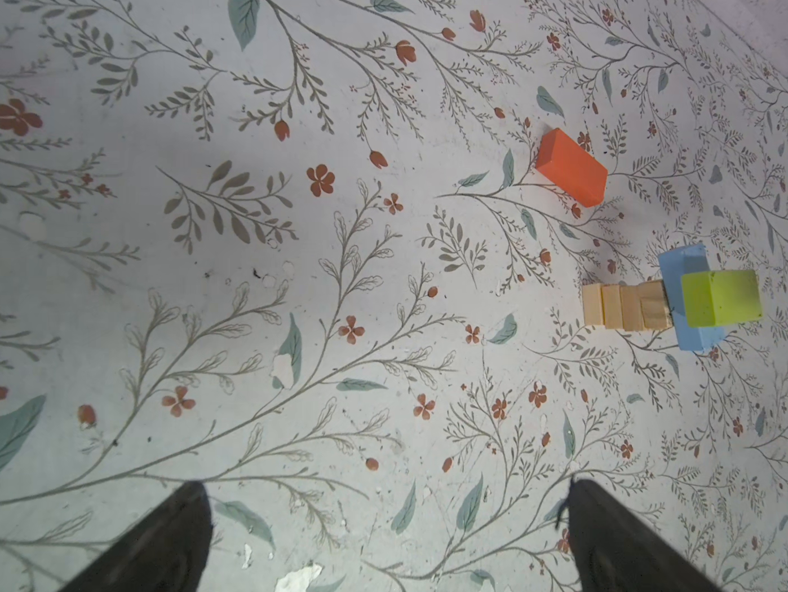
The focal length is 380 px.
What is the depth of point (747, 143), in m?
0.464
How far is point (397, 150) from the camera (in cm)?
23.8
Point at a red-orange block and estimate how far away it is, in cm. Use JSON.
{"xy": [566, 163], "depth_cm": 28.6}
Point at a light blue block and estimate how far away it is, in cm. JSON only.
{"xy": [686, 259], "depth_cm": 23.8}
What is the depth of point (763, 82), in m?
0.506
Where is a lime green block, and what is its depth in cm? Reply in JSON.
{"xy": [720, 295], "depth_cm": 22.0}
